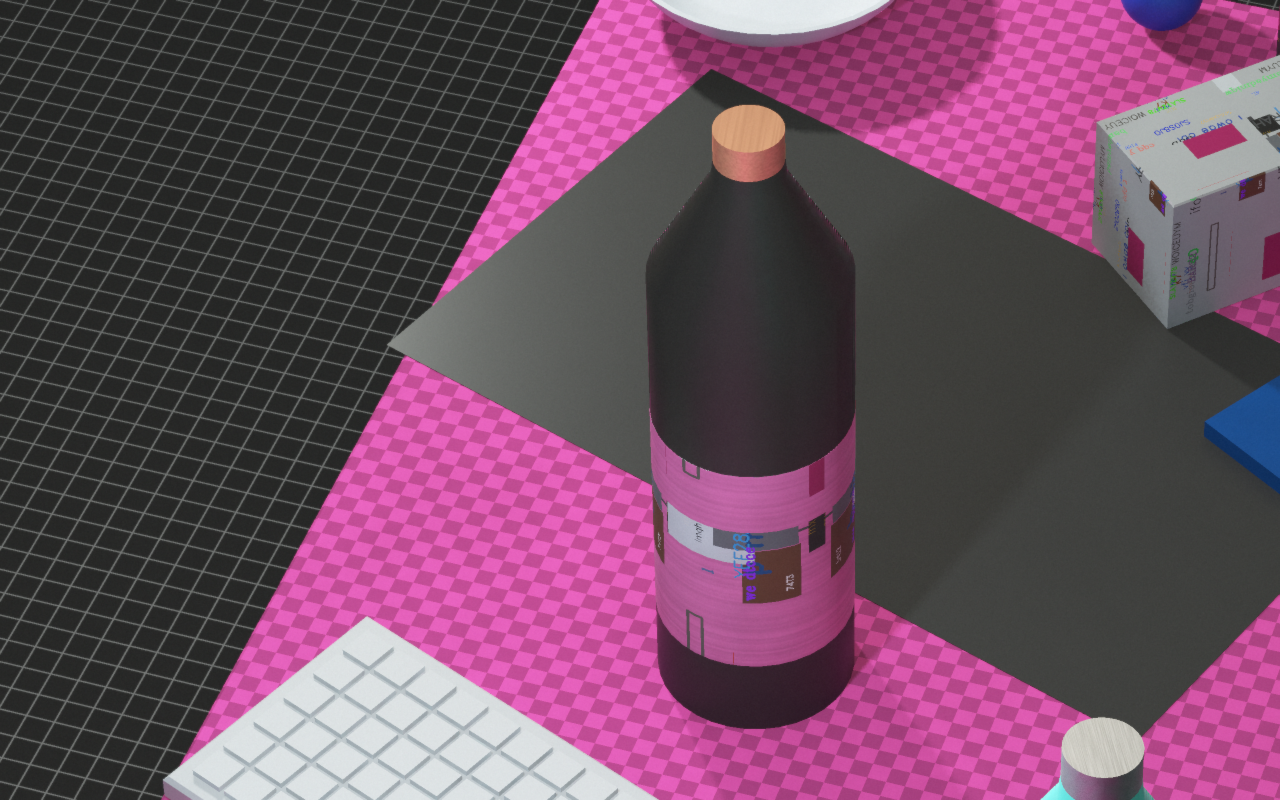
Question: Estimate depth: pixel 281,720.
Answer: From the lens, pixel 281,720 is about 246 centimeters away.

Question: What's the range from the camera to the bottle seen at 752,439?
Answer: The depth of the bottle seen at 752,439 is 236 centimeters.

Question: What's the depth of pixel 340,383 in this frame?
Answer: Seen from the camera, pixel 340,383 lies at a depth of 398 centimeters.

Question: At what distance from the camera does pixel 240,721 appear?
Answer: Pixel 240,721 sits 247 centimeters from the camera.

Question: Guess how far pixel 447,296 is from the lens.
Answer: In camera coordinates, pixel 447,296 has a depth of 269 centimeters.

